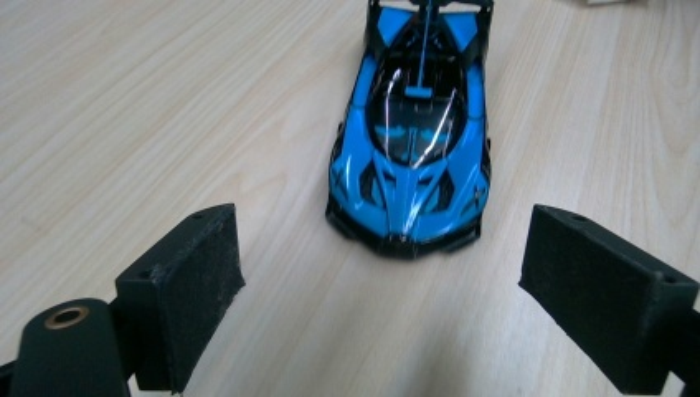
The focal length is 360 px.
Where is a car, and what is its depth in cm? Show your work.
Location: (410, 169)
Edge pixels: (339, 127), (486, 129)
Size in pixels = √((486 - 339)² + (129 - 127)²) = 147 px
Actual size ≈ 6.5 cm
Distance = focal length · actual size / size in pixels = 360 · 6.5 / 147 = 15.9 cm
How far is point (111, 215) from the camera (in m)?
0.172
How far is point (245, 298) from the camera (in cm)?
14.7
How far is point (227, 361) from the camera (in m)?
0.135
